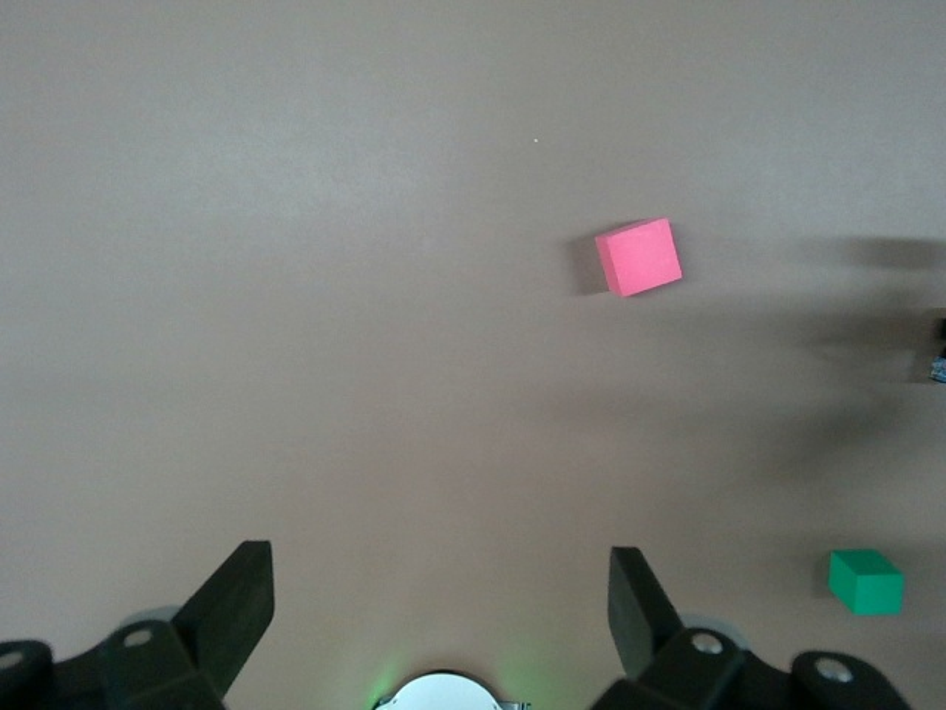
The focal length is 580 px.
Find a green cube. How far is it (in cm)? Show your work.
Position in the image: (865, 580)
Opposite edges: (866, 549), (866, 614)
Span in pixels = 614 - 549 = 65 px
True span: about 7.2 cm
Distance from the camera = focal length * true span / span in pixels = 580 * 7.2 / 65 = 64.2 cm
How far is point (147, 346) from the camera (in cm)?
63.2
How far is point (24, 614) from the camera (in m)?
0.716
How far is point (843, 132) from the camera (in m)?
0.562
